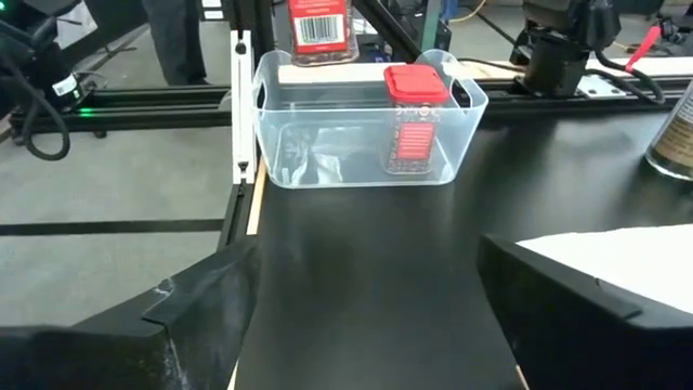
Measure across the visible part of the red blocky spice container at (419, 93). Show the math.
Actual size ≈ 10.1 cm
Edge pixels: (415, 174), (417, 64)
Size in the image = sqrt((417 - 415)^2 + (174 - 64)^2) = 110 px
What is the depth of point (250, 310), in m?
0.10
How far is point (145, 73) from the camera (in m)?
2.53
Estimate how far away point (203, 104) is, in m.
0.41
